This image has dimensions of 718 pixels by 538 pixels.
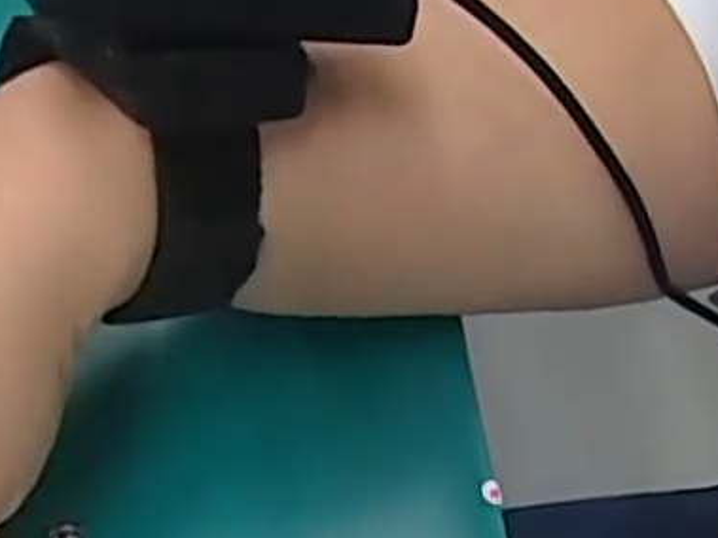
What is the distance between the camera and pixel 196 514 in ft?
0.833

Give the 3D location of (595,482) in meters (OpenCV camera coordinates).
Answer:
(0.113, 0.101, 0.530)

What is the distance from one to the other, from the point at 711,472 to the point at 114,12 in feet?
1.334

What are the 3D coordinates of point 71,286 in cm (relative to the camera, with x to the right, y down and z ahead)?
(-5.1, 0.3, 20.7)

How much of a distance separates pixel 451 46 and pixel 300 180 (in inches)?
1.84

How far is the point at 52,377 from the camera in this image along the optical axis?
0.211 metres

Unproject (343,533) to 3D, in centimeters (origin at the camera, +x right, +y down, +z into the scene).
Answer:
(-0.3, 5.8, 24.8)

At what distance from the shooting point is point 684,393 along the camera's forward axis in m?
0.514

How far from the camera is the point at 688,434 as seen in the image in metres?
0.517

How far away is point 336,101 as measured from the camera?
23.6 cm

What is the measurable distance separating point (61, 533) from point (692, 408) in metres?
0.341

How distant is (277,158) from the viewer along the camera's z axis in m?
0.228

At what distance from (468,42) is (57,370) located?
0.361 feet

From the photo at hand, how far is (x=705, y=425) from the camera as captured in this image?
1.691 ft

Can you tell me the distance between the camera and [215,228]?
0.225 m

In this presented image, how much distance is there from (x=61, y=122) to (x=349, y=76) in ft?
0.191

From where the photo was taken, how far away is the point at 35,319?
205 mm
